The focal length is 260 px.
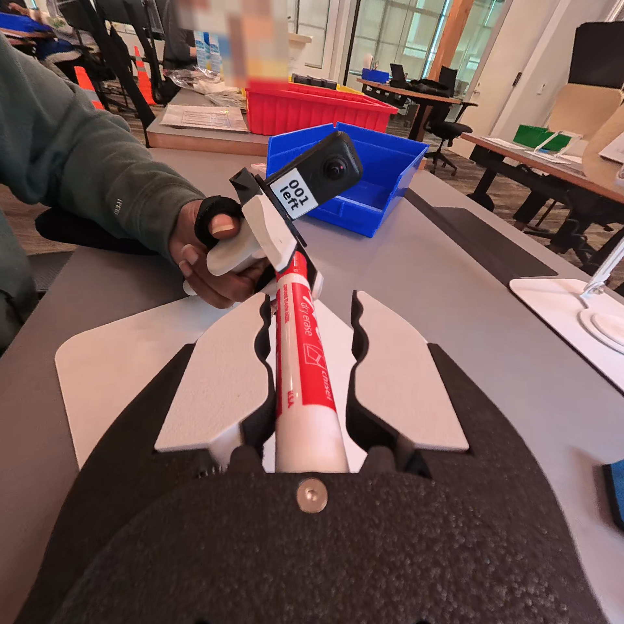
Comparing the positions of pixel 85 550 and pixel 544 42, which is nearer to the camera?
pixel 85 550

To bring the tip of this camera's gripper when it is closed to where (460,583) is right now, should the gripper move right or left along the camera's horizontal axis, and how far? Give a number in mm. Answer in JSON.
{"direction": "right", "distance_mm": 23}

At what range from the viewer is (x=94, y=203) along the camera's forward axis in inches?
11.28

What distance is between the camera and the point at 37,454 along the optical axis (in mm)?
162

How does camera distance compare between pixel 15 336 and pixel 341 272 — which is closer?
pixel 15 336

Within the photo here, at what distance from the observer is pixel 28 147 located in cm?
26.2

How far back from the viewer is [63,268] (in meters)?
0.282

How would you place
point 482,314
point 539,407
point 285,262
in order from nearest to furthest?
point 285,262 → point 539,407 → point 482,314

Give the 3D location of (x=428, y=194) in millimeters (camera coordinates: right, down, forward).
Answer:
(284, -286, 637)

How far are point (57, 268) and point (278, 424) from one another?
42.7 cm

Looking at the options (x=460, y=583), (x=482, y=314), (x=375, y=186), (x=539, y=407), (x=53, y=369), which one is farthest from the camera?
(x=375, y=186)

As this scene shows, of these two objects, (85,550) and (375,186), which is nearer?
(85,550)

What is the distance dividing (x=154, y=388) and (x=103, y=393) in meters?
0.165

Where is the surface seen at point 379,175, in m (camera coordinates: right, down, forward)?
(0.158, -0.317, 0.609)

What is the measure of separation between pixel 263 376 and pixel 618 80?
2194 mm

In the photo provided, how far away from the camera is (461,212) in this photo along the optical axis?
579mm

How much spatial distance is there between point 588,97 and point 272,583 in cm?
229.0

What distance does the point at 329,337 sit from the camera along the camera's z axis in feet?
0.863

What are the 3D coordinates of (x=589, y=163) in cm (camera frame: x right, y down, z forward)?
(32.9, -17.6, 31.1)

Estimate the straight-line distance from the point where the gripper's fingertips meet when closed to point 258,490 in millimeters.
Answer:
104

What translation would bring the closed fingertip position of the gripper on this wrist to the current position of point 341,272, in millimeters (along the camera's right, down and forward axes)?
(40, -45, 205)

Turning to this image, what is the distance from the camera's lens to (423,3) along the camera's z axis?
486.1 cm

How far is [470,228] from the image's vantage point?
52.2cm

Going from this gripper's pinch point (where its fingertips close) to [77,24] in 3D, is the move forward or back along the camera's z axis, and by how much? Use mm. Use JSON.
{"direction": "forward", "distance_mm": 512}

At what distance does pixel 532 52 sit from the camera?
3640mm

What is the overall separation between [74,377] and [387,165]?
0.649 metres

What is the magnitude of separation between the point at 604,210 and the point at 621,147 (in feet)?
5.124
